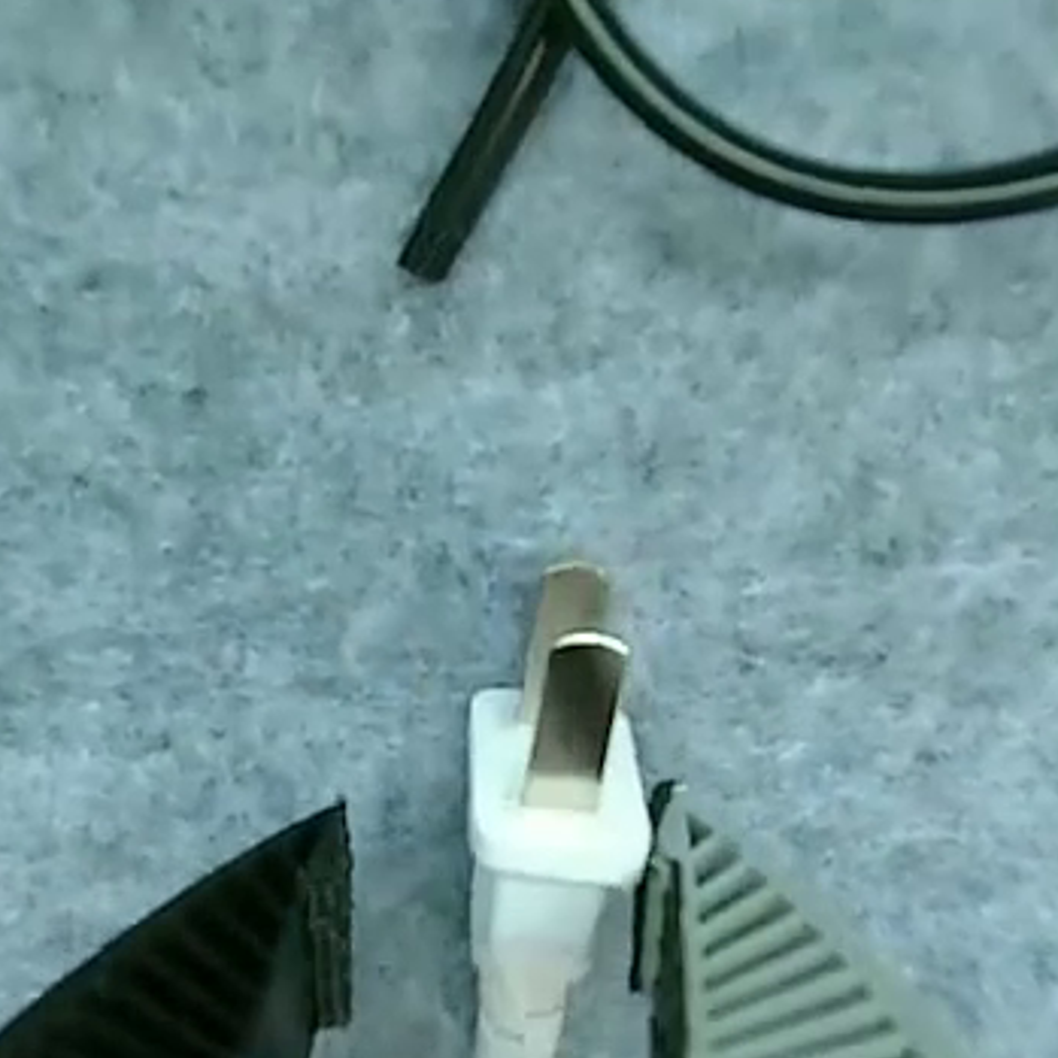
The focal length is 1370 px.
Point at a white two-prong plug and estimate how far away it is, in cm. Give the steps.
Location: (559, 816)
Endpoints: (471, 841), (650, 841)
Span in pixels = 650 - 471 = 179 px
Physical span ≈ 1.5 cm
Distance from the camera = focal length · physical span / span in pixels = 1370 · 1.5 / 179 = 11.5 cm
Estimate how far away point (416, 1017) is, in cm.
14.2
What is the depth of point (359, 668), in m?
0.124
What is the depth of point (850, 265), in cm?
10.8
